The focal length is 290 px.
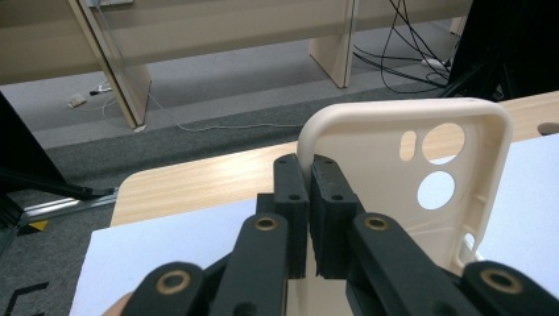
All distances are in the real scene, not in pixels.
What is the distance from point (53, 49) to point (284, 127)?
1.050m

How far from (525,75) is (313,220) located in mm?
1510

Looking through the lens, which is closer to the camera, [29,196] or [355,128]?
[355,128]

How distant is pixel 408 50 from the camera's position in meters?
1.981

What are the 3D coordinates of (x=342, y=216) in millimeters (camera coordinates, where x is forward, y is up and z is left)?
(75, -15, -17)

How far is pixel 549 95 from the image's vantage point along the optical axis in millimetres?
428

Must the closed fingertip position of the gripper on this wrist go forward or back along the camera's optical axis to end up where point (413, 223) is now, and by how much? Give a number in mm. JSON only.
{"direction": "forward", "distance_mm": 57}

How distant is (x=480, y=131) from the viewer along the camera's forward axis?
153 millimetres

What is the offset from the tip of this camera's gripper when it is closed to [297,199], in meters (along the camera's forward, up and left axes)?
(-0.034, -0.004, 0.005)

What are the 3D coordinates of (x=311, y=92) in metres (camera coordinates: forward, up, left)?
(1.719, 0.394, -0.197)

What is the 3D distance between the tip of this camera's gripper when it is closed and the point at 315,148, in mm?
14

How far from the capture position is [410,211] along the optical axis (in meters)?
0.166

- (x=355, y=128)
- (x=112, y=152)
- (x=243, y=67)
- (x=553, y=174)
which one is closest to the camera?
(x=355, y=128)

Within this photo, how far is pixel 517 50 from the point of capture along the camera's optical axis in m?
1.135

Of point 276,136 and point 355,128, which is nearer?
point 355,128

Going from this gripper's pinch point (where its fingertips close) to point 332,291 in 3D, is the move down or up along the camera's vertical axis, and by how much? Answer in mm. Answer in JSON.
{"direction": "down", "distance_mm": 66}

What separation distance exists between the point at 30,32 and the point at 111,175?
2.082 ft

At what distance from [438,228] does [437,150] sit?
0.205m

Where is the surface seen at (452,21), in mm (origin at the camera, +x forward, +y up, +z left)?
(2150, 1039, -1319)

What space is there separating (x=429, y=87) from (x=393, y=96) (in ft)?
0.764

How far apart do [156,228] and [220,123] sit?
130.4 cm

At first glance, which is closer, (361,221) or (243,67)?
(361,221)

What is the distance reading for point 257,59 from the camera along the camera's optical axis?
2108mm

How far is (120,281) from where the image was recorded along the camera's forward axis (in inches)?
9.11

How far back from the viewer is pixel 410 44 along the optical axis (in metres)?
2.017

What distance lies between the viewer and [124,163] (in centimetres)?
132.4

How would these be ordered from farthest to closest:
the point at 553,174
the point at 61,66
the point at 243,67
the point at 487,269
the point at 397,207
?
the point at 243,67 > the point at 61,66 > the point at 553,174 > the point at 397,207 > the point at 487,269
